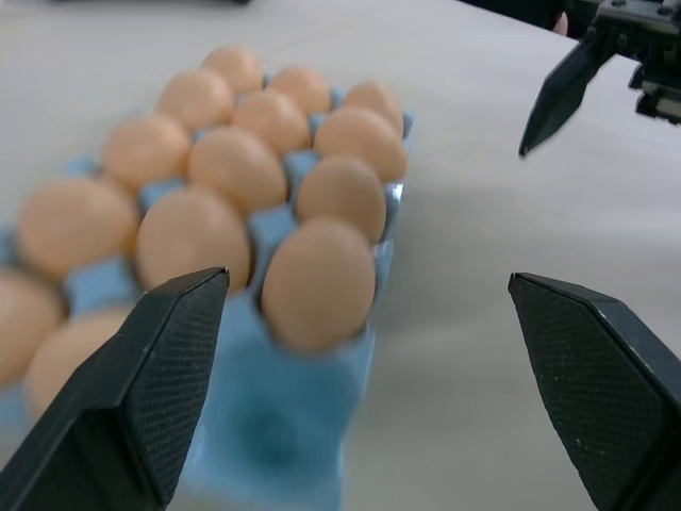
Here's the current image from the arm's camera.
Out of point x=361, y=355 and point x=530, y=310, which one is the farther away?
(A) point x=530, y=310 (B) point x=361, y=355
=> (B) point x=361, y=355
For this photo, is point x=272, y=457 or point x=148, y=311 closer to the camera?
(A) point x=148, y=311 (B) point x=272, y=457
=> (A) point x=148, y=311
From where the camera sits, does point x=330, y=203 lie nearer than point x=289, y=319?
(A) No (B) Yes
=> (A) No
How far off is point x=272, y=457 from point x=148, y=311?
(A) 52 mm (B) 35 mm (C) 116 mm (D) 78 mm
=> (D) 78 mm
